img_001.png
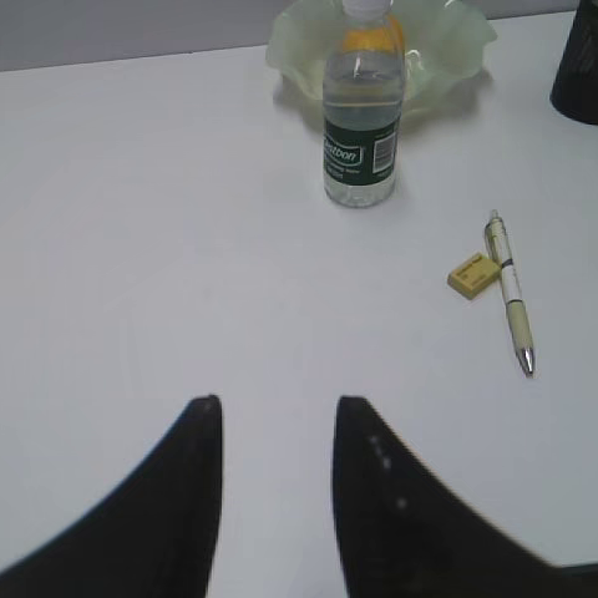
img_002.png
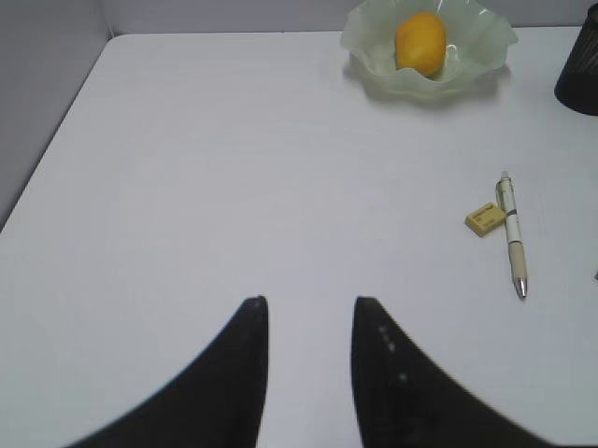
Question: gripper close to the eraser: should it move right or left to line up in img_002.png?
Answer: right

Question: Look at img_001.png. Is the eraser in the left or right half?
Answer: right

